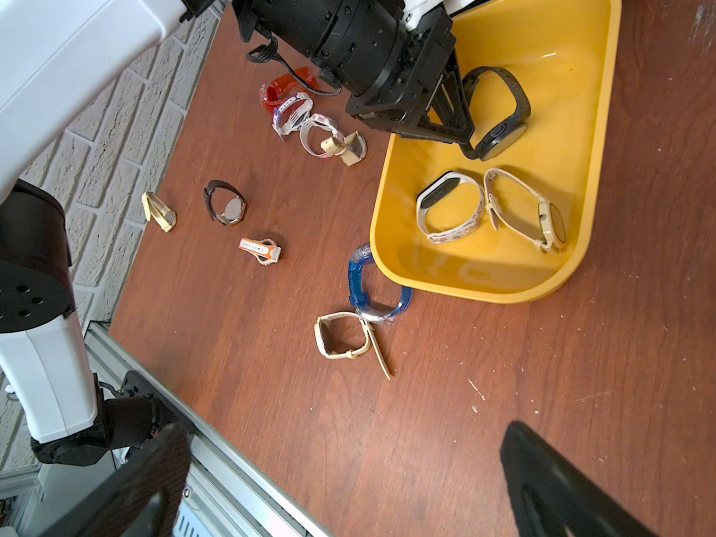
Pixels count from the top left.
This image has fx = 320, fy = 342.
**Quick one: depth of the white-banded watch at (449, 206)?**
32.5cm

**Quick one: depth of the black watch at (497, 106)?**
32.3cm

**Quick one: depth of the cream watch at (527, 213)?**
28.9cm

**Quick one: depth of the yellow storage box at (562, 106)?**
29.3cm

